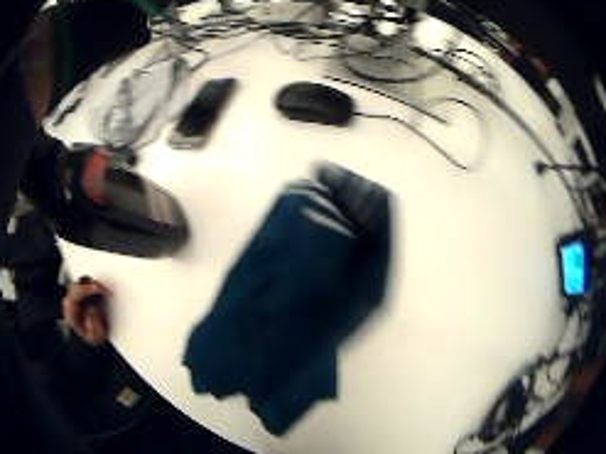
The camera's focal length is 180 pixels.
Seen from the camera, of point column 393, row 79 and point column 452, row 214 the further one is point column 393, row 79.
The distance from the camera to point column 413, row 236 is 7.3 in.
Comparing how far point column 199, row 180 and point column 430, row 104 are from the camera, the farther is point column 430, row 104.
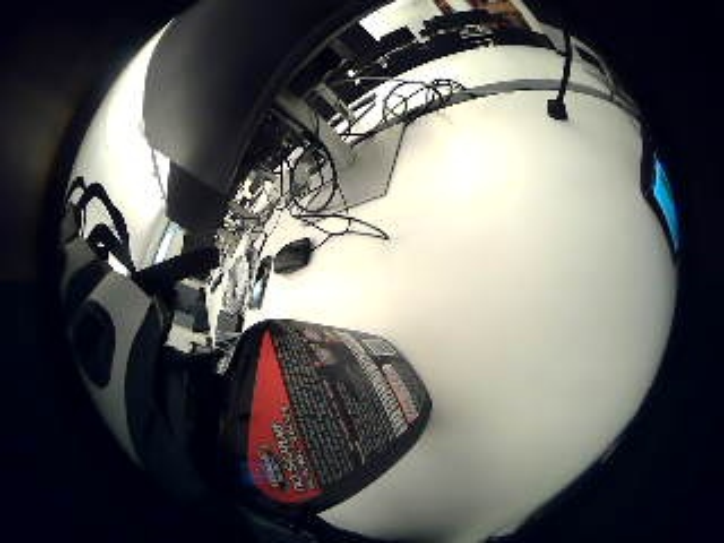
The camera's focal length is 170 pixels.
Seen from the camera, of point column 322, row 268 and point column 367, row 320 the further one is point column 322, row 268.
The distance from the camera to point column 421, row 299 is 6.0 in.
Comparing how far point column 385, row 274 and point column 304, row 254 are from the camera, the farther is point column 304, row 254.
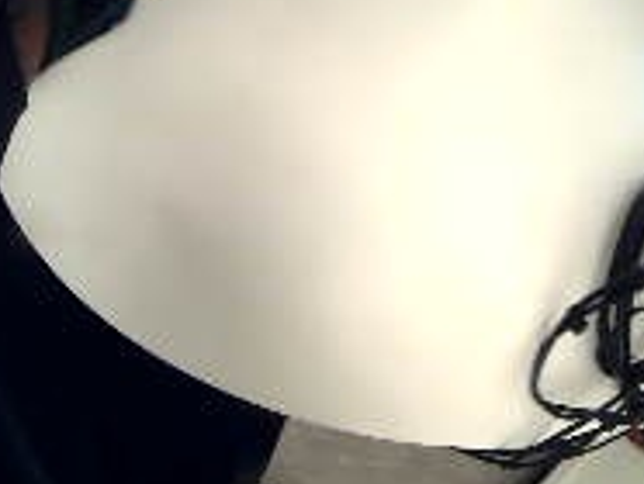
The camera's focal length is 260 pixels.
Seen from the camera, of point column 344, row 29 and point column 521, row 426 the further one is point column 521, row 426.
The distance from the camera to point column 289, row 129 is 4.1 in.
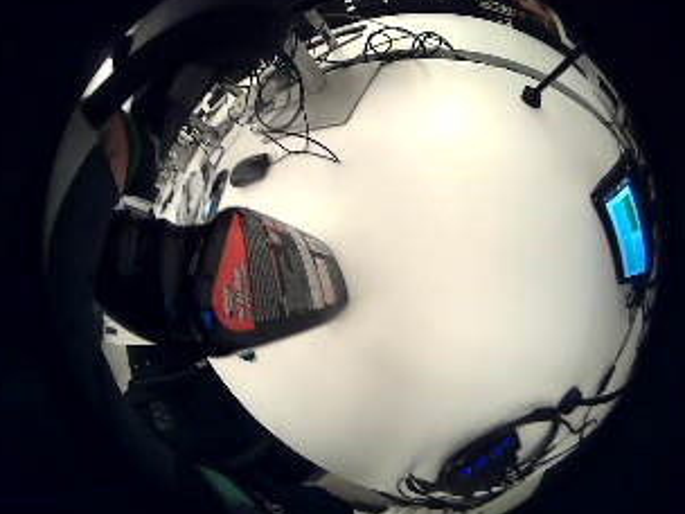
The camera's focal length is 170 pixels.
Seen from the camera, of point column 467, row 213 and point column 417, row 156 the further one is point column 417, row 156.
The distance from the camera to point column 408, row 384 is 5.4 in.
